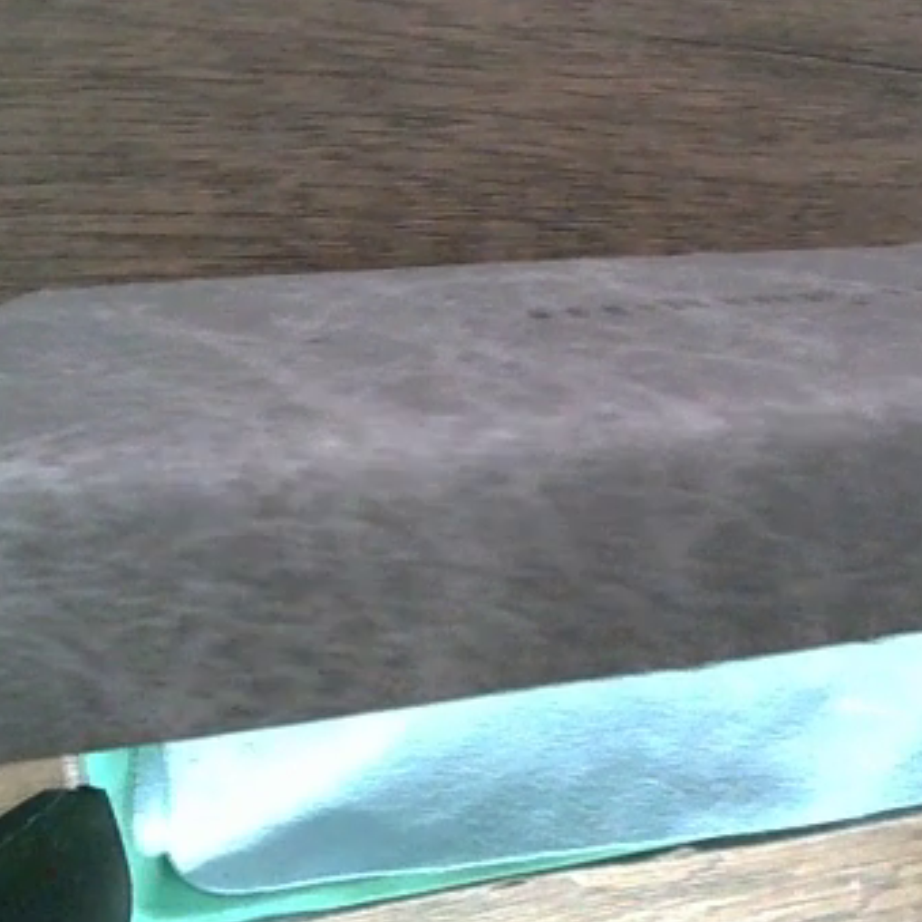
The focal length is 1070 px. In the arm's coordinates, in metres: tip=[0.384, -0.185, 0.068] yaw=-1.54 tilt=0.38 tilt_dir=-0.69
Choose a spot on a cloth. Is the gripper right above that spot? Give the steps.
Cloth: pixel (640, 749)
Going straight down, the gripper lands at: (468, 644)
Offset right in the image ≈ 0.022 m
Offset up in the image ≈ -0.014 m
Image right, in the arm's axes = (cos(yaw), sin(yaw)) = (cos(-1.54), sin(-1.54)) = (0.031, -1.000)
Image up, in the arm's axes = (-sin(yaw), cos(yaw)) = (1.000, 0.031)
Move = offset right × image right + offset up × image up = 0.022 × (0.031, -1.000) + (-0.014) × (1.000, 0.031) = (-0.013, -0.022) m
Goal = tip + move = (0.384, -0.185) + (-0.013, -0.022) = (0.371, -0.207) m
Length of the move = √((-0.013)² + (-0.022)²) = 0.026 m
Lined up (within 0.02 m)? 0.026 ≥ 0.02, so no
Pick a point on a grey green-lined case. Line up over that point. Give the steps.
Grey green-lined case: pixel (558, 450)
Going straight down, the gripper lands at: (468, 644)
Offset right in the image ≈ -0.008 m, ignoring height (the point only appears right of the landing spot because of the viewpoint)
Offset up in the image ≈ 0.039 m
Image right, in the arm's axes = (cos(yaw), sin(yaw)) = (cos(-1.54), sin(-1.54)) = (0.031, -1.000)
Image up, in the arm's axes = (-sin(yaw), cos(yaw)) = (1.000, 0.031)
Move = offset right × image right + offset up × image up = -0.008 × (0.031, -1.000) + 0.039 × (1.000, 0.031) = (0.039, 0.009) m
Goal = tip + move = (0.384, -0.185) + (0.039, 0.009) = (0.423, -0.176) m
Length of the move = √(0.039² + 0.009²) = 0.040 m
Lined up already (within 0.02 m)? 0.040 ≥ 0.02, so no
